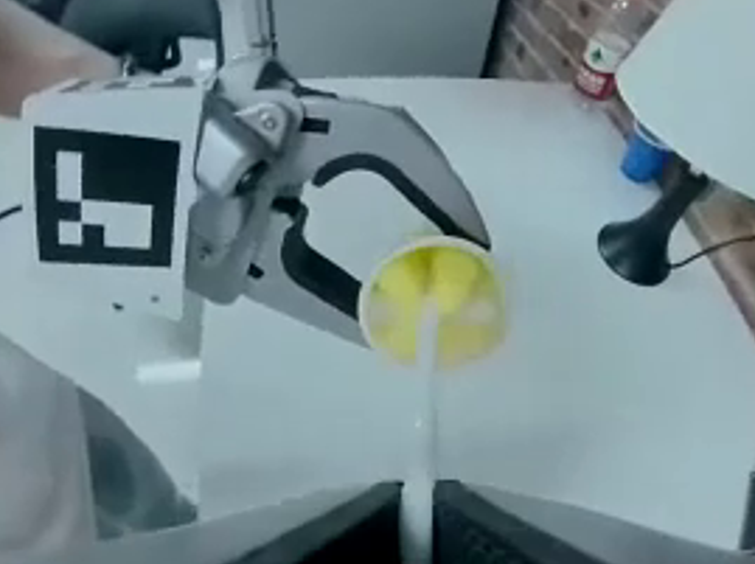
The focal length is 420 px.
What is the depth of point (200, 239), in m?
0.172
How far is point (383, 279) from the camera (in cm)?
19.7
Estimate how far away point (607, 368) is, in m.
0.389
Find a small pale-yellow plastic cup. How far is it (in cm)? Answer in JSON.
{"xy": [450, 273], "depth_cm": 20.0}
